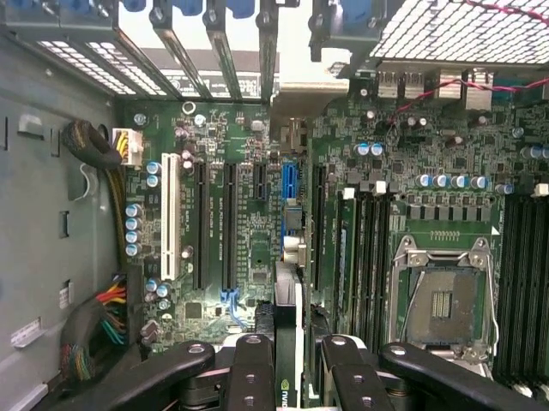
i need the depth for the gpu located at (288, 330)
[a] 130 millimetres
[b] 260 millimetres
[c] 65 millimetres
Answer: [a] 130 millimetres
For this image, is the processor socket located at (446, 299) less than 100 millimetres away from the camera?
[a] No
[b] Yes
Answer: [a] No
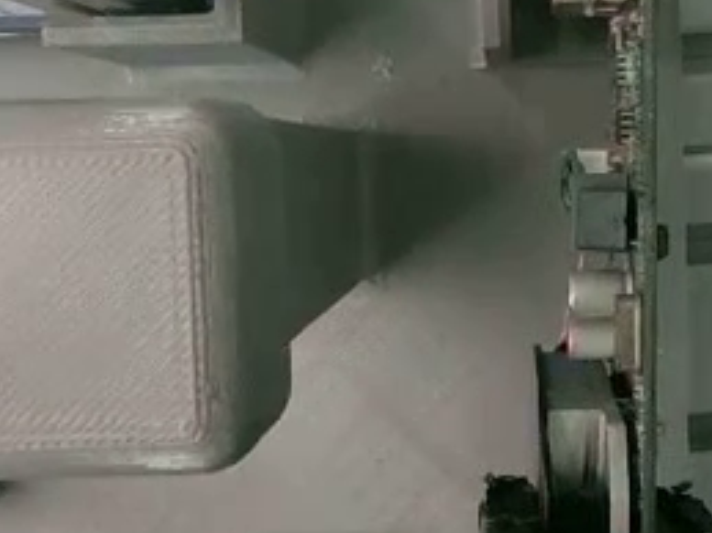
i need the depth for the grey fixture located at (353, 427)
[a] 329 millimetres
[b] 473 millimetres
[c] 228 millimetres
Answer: [c] 228 millimetres
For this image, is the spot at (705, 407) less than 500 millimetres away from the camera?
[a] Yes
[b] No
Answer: [a] Yes
